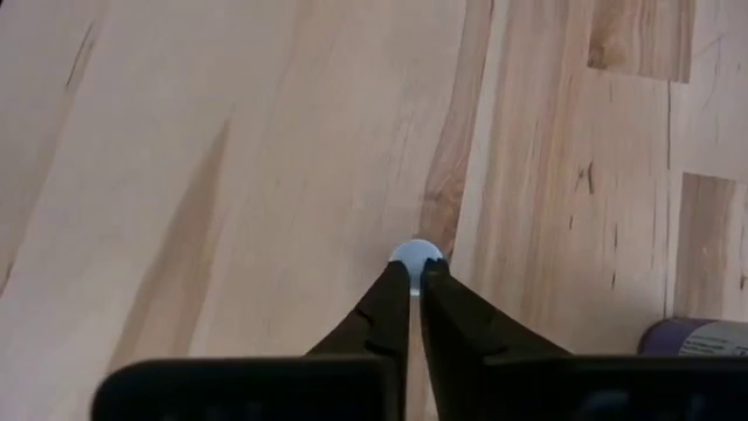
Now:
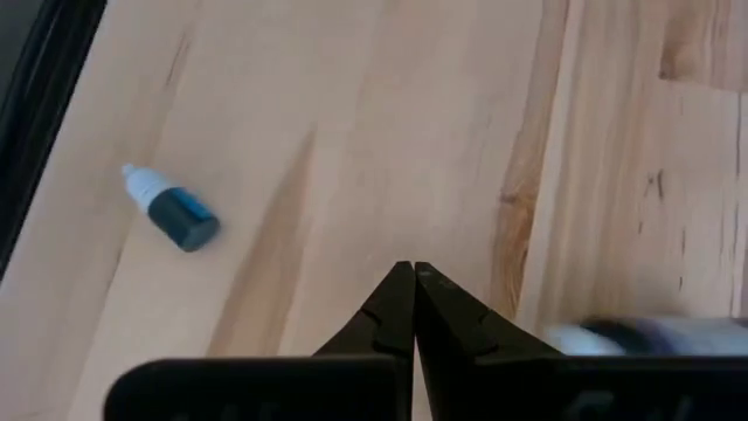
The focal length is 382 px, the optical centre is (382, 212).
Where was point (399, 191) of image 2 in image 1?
[317, 190]
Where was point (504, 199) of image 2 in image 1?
[427, 197]
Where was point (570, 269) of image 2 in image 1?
[498, 269]
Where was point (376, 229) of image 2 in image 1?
[293, 232]
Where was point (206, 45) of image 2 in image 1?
[113, 39]
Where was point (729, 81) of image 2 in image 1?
[658, 69]
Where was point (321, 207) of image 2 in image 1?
[234, 210]
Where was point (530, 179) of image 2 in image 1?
[455, 175]
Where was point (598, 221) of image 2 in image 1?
[527, 217]
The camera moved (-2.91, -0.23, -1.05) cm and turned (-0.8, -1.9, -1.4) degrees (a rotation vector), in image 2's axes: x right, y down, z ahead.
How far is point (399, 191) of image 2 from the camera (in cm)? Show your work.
Same point in image 1: (317, 190)
Lens distortion: small
Corrected for the turn = (317, 190) rotated by (0.8, 1.9, 1.4) degrees = (331, 183)
Disparity in x = 331 − 399 = -68 px
Pixels from centre = 331 − 382 = -51 px
Depth = (focal length × move right − pixels from centre × move ahead) ÷ disparity = (382 × (-2.91) − (-51) × (-1.05)) ÷ (-68) = (-1111.62 − 53.55) ÷ (-68) = -1165.17 ÷ (-68) = 17.1 cm
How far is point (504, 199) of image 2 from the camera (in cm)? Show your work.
Same point in image 1: (427, 197)
Lens distortion: small
Corrected for the turn = (427, 197) rotated by (0.8, 1.9, 1.4) degrees = (440, 193)
Disparity in x = 440 − 504 = -64 px
Pixels from centre = 440 − 382 = 58 px
Depth = (focal length × move right − pixels from centre × move ahead) ÷ disparity = (382 × (-2.91) − 58 × (-1.05)) ÷ (-64) = (-1111.62 − (-60.9)) ÷ (-64) = -1050.72 ÷ (-64) = 16.4 cm
